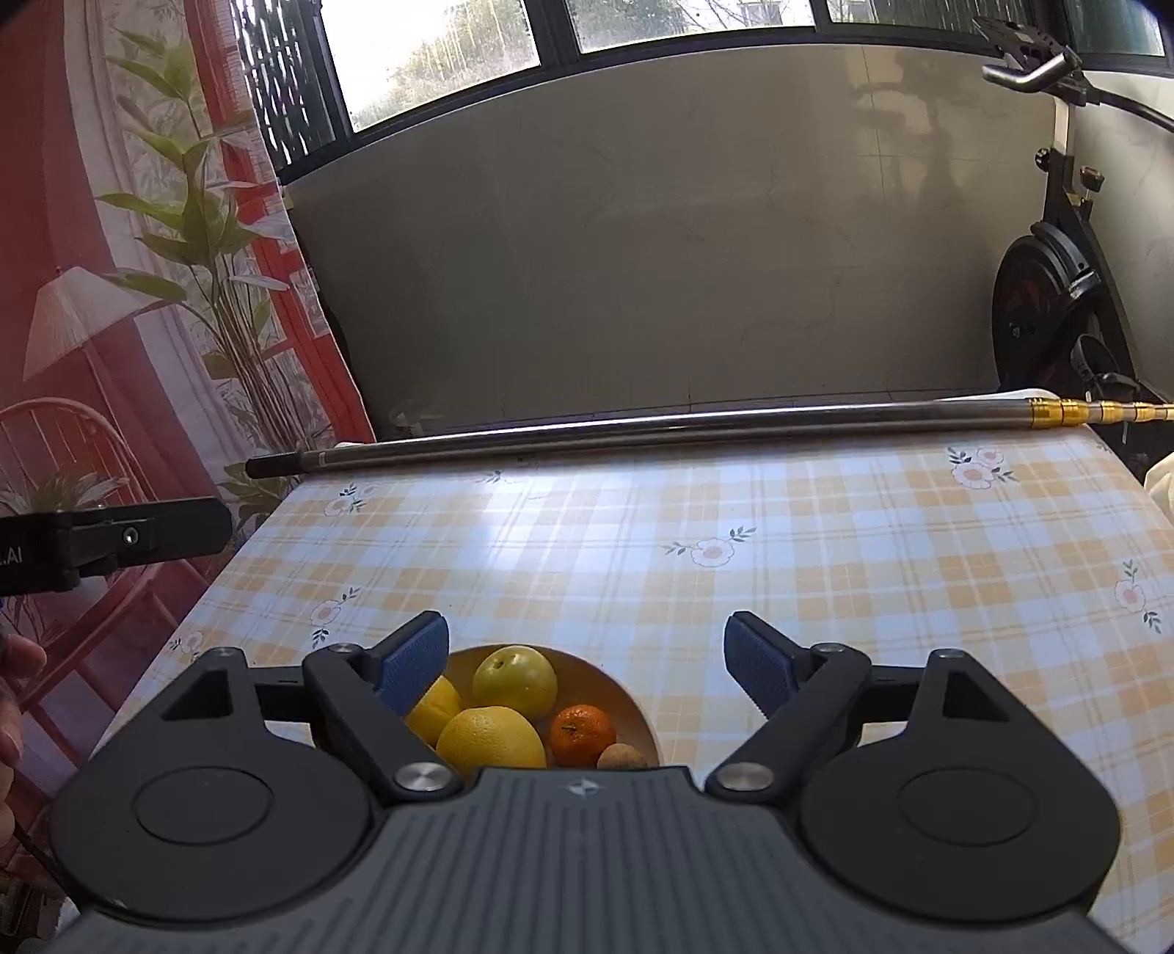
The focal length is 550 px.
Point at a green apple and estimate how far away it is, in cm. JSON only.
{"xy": [515, 677], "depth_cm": 28.1}
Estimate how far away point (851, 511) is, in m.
0.384
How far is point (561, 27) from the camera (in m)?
1.116
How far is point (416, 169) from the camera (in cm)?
131.5
